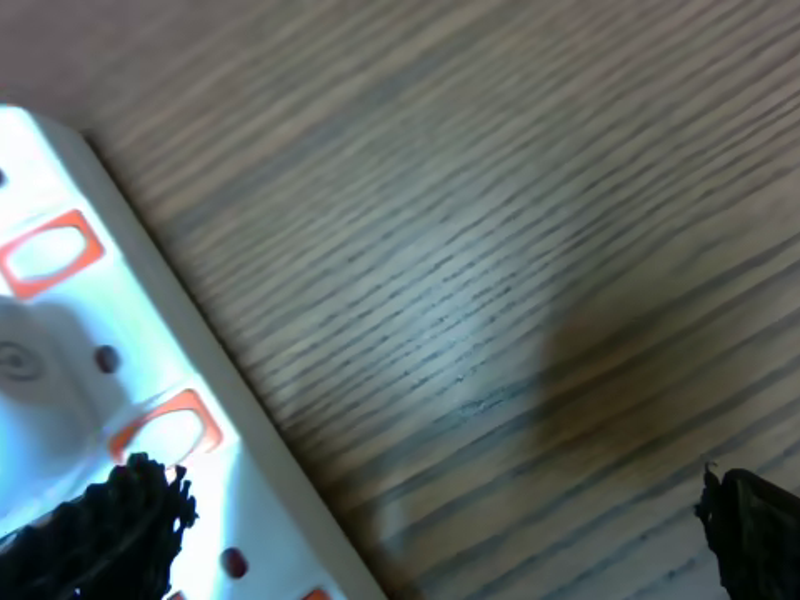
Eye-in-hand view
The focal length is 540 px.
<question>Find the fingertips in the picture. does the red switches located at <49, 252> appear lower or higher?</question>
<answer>higher</answer>
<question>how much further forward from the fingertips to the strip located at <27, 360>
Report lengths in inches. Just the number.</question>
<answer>0.7</answer>
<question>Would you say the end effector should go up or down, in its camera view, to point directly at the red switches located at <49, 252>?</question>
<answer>up</answer>
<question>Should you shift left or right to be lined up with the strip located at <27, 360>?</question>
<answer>left</answer>
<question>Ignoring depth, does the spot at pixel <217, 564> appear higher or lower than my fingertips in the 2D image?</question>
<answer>lower</answer>
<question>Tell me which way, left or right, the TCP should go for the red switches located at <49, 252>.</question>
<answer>left</answer>
